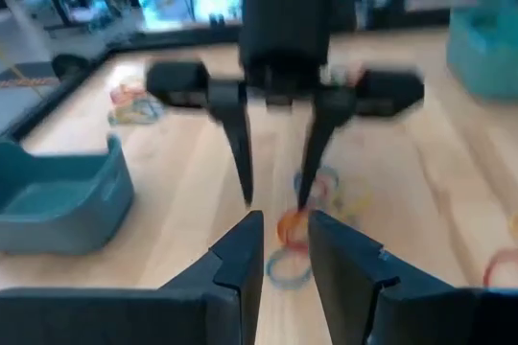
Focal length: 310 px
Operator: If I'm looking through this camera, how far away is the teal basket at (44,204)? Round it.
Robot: ~31 centimetres.
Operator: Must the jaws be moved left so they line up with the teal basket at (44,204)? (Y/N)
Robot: Y.
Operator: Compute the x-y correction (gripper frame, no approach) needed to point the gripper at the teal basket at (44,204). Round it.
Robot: Left 23 centimetres, down 8 centimetres.
